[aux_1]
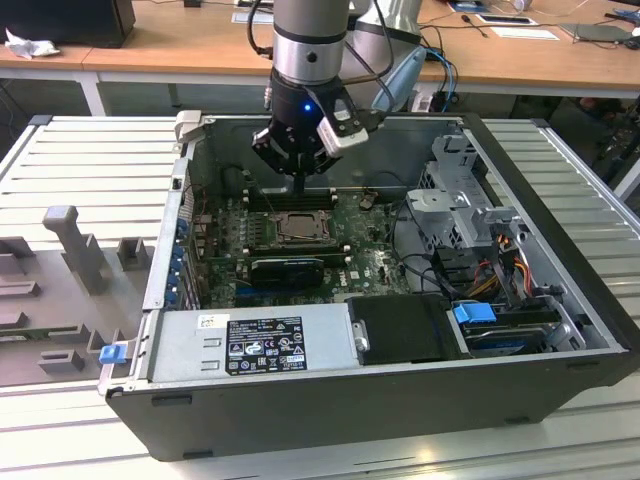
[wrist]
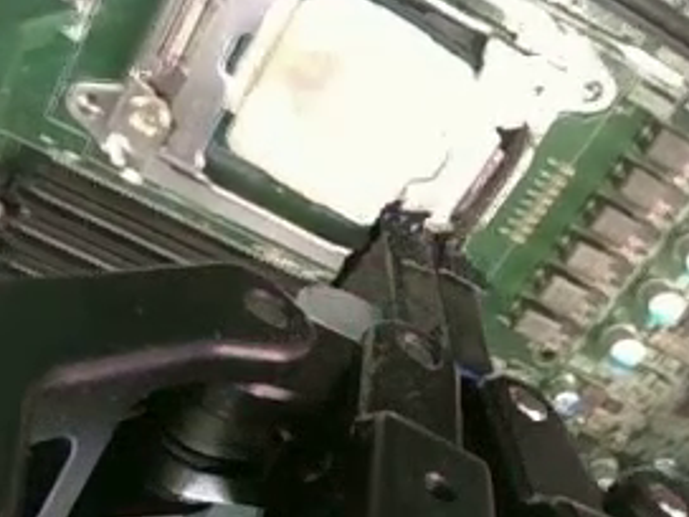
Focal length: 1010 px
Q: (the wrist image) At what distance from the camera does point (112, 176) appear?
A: About 230 mm.
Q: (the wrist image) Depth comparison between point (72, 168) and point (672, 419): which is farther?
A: Point (672, 419).
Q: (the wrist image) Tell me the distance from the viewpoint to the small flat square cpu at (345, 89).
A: About 211 mm.
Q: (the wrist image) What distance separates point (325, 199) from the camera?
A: About 223 mm.
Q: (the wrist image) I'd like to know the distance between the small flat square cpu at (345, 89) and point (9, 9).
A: About 72 mm.
